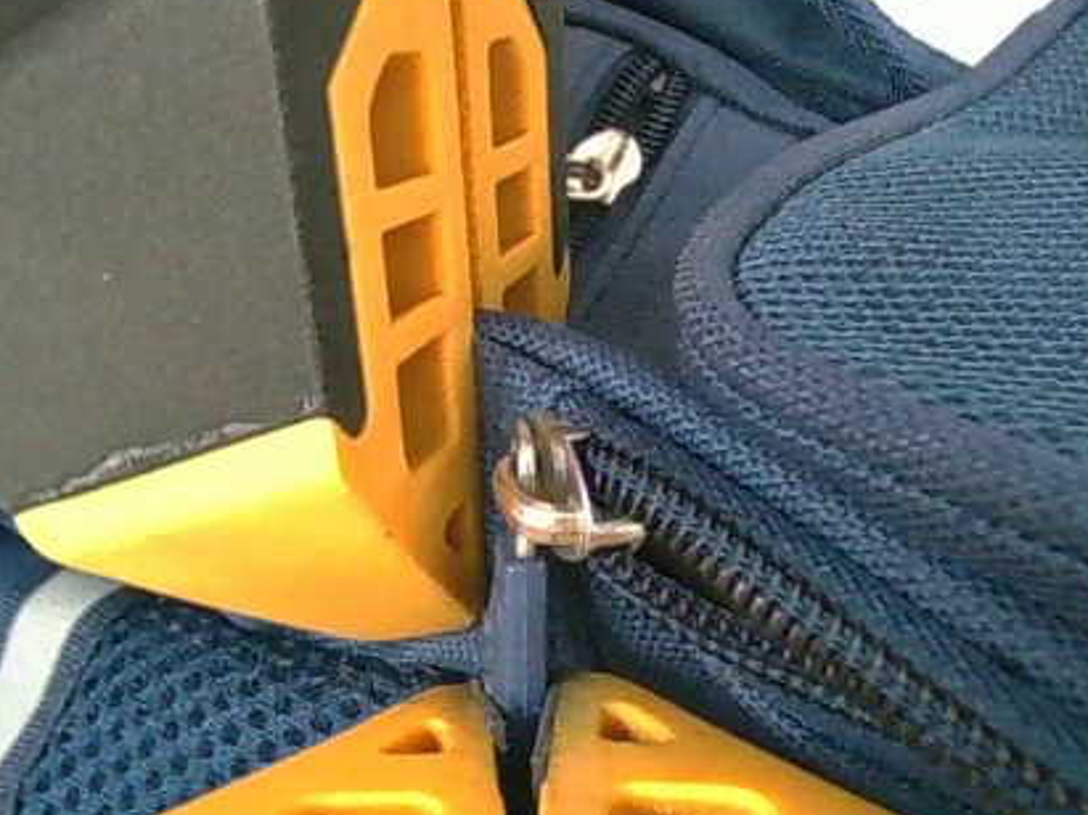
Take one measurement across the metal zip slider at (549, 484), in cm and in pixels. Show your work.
Physical size ≈ 1.3 cm
Edges: (514, 427), (591, 553)
Size in pixels = sqrt((591 - 514)^2 + (553 - 427)^2) = 148 px
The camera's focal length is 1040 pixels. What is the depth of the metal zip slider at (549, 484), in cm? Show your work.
Depth = focal length * physical size / size in pixels = 1040 * 1.3 / 148 = 9.1 cm
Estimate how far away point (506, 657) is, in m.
0.086
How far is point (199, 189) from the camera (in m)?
0.069
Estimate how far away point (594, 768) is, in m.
0.074
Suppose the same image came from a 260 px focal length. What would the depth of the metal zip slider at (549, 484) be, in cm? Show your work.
Depth = focal length * physical size / size in pixels = 260 * 1.3 / 148 = 2.3 cm
